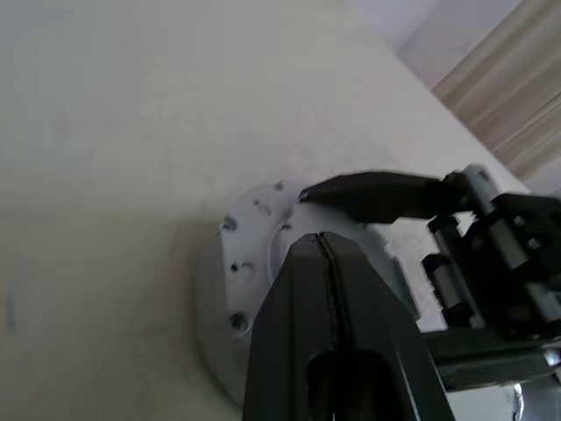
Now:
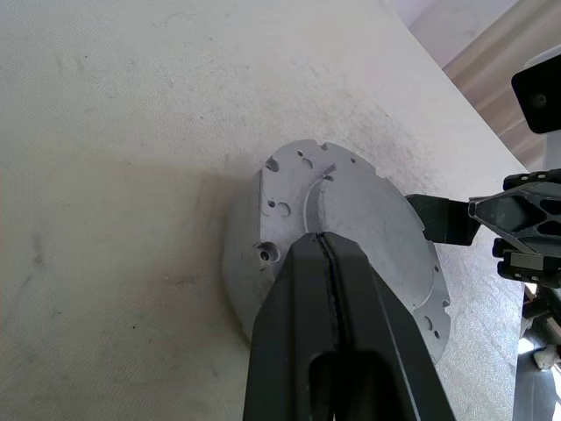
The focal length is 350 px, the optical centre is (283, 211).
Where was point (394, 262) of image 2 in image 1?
hidden
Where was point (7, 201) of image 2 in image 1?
out of view
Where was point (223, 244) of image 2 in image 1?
[196, 300]
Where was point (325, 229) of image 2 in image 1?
hidden
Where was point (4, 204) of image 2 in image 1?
out of view
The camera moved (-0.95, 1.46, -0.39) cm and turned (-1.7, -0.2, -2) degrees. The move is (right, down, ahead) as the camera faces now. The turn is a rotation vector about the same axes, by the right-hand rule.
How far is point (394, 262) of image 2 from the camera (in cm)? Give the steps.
In image 1: hidden, so can't triangulate
Depth ≈ 12.9 cm
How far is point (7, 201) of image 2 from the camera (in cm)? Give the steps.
In image 1: out of view, so can't triangulate
Depth ≈ 9.7 cm
